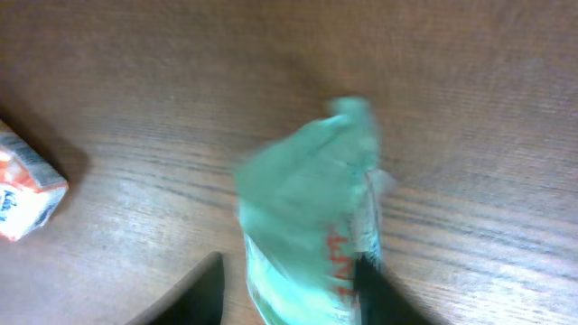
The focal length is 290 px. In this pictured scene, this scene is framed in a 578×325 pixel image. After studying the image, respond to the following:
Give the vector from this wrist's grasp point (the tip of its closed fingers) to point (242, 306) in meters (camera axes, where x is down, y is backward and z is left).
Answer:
(0.060, -0.096, 0.029)

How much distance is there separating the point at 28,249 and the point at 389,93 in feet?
0.948

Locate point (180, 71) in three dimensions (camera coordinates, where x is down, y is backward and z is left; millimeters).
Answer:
(-47, -152, 55)

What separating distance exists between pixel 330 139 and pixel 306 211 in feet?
0.119

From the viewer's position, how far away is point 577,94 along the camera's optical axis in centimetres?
11.2

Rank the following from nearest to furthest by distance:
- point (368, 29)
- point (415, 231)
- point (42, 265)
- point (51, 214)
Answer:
1. point (368, 29)
2. point (415, 231)
3. point (51, 214)
4. point (42, 265)

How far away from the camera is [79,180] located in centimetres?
19.4

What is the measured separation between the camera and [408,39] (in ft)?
0.397

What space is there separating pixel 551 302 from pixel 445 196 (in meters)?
0.072

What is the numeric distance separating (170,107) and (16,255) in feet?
0.672

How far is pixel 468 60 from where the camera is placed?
0.386 ft

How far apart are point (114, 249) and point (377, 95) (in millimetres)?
202

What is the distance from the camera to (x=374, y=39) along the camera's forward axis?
0.407ft

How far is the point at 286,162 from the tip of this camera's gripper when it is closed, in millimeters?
61

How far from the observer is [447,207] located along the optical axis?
137 millimetres

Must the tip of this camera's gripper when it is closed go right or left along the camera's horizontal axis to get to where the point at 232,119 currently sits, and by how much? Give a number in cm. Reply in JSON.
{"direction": "left", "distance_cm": 2.8}

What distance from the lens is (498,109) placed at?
120 millimetres

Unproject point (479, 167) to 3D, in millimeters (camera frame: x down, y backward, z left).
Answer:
(3, -129, -85)

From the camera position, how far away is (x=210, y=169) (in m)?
0.165

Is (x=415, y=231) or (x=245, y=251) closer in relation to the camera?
(x=415, y=231)

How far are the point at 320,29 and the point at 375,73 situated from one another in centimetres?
3.1

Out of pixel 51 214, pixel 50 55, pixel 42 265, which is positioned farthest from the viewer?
pixel 42 265

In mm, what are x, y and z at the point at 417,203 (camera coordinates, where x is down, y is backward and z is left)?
(20, -141, -63)

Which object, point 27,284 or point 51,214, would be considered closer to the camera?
point 51,214

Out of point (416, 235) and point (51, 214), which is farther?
point (51, 214)

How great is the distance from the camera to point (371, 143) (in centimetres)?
13.8

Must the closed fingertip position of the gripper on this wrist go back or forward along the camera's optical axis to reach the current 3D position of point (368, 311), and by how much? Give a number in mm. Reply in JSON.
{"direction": "back", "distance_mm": 17}
